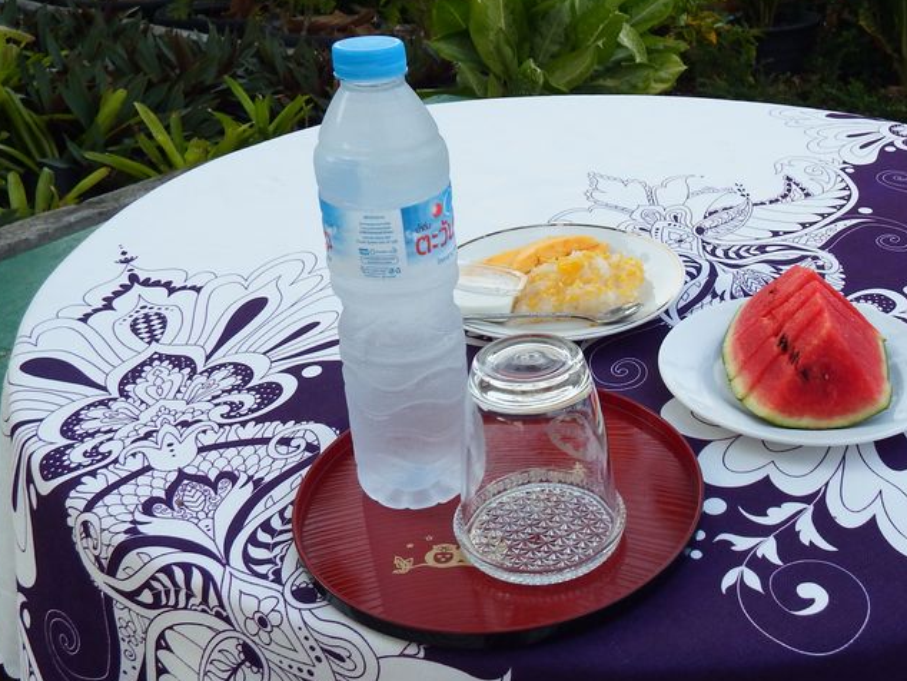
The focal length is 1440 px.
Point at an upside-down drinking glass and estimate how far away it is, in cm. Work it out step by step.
Location: (540, 467)
Endpoints: (534, 335), (545, 584)
Span in the image = √((545 − 534)² + (584 − 335)²) = 249 px
True span ≈ 11.6 cm
Distance from the camera = focal length × true span / span in the image = 1440 × 11.6 / 249 = 67.1 cm
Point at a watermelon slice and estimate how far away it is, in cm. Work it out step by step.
Location: (806, 356)
Endpoints: (737, 312), (884, 408)
Span in the image = √((884 − 737)² + (408 − 312)²) = 176 px
True span ≈ 9.4 cm
Distance from the camera = focal length × true span / span in the image = 1440 × 9.4 / 176 = 76.9 cm
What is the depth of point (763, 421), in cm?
76.0
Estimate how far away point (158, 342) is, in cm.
84.6
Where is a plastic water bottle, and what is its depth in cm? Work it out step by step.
Location: (395, 276)
Endpoints: (369, 36), (421, 504)
Span in the image = √((421 − 369)² + (504 − 36)²) = 471 px
True span ≈ 22.5 cm
Distance from the camera = focal length × true span / span in the image = 1440 × 22.5 / 471 = 68.8 cm
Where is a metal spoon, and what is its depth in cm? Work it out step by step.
Location: (562, 315)
Endpoints: (462, 318), (640, 309)
Span in the image = √((640 − 462)² + (318 − 309)²) = 178 px
True span ≈ 10.7 cm
Distance from the camera = focal length × true span / span in the image = 1440 × 10.7 / 178 = 86.6 cm
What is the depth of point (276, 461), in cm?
74.2
